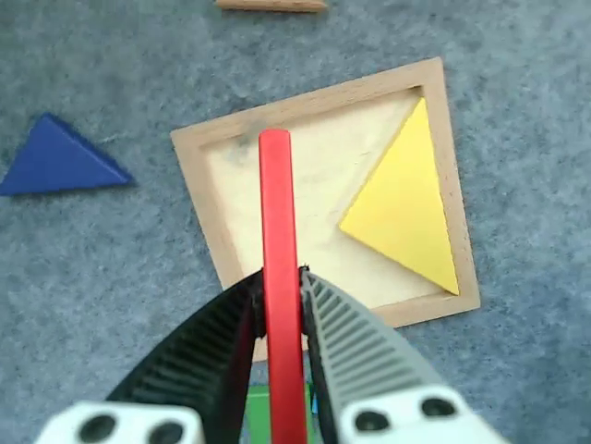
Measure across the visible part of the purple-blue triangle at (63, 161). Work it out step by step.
True span ≈ 3.1 cm
Opposite edges: (61, 121), (66, 189)
Span in the image = √((66 - 61)² + (189 - 121)²) = 68 px
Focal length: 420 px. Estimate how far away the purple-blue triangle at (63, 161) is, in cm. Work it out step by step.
Distance = focal length · true span / span in the image = 420 · 3.1 / 68 = 19.1 cm
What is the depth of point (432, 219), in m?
0.193
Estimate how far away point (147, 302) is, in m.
0.221
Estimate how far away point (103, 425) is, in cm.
7.3
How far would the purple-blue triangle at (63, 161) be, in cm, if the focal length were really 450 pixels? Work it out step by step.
Distance = focal length · true span / span in the image = 450 · 3.1 / 68 = 20.5 cm
